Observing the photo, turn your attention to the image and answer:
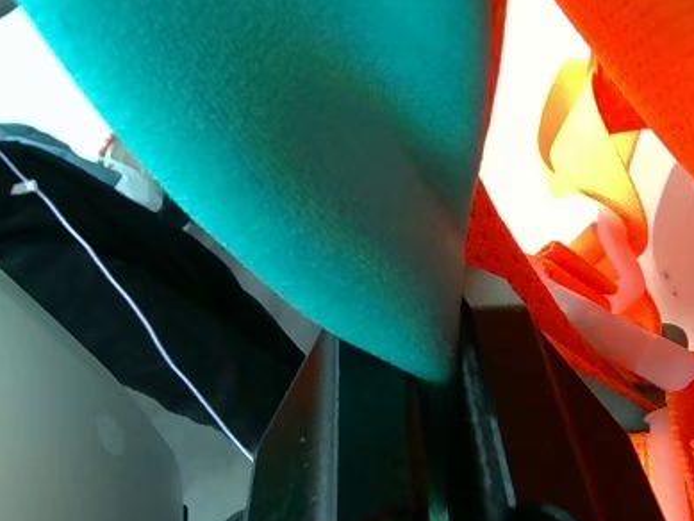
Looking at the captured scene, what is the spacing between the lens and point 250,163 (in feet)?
0.200

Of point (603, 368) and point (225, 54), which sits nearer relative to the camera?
point (225, 54)

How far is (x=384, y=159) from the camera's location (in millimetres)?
67

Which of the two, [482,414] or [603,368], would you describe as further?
[603,368]

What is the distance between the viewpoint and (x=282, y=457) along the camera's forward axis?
6.4 centimetres

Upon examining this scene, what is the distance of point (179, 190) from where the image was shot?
0.062 m

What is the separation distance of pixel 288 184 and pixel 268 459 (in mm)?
25

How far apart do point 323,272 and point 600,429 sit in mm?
30

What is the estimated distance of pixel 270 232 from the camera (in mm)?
64

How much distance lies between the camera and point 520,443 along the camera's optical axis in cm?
6.2

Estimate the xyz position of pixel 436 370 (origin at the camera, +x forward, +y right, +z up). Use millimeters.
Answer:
(69, 9, -11)

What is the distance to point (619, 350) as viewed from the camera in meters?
0.114

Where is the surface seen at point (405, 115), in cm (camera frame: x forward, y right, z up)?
(6.6, 0.6, 1.4)

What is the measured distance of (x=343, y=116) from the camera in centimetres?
6.4

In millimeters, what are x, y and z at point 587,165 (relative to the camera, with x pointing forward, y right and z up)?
(188, 65, 26)

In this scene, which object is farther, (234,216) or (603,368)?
(603,368)

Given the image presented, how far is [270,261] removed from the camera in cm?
6.6
